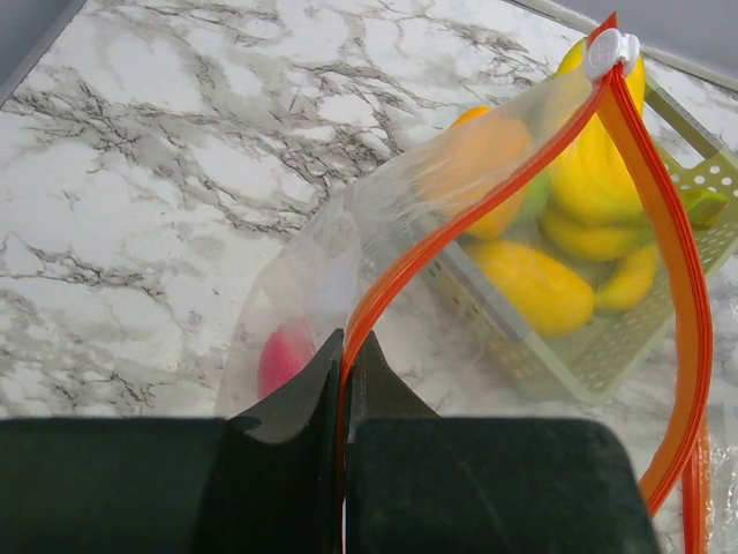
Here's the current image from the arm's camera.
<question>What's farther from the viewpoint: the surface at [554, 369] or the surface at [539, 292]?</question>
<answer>The surface at [539, 292].</answer>
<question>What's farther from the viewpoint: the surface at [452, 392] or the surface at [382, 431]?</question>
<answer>The surface at [452, 392].</answer>
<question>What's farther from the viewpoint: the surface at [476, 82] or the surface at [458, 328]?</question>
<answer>The surface at [476, 82].</answer>
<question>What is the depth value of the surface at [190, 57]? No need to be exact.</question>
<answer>~0.42 meters.</answer>
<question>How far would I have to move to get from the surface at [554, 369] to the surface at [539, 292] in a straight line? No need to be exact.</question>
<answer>~0.07 meters.</answer>
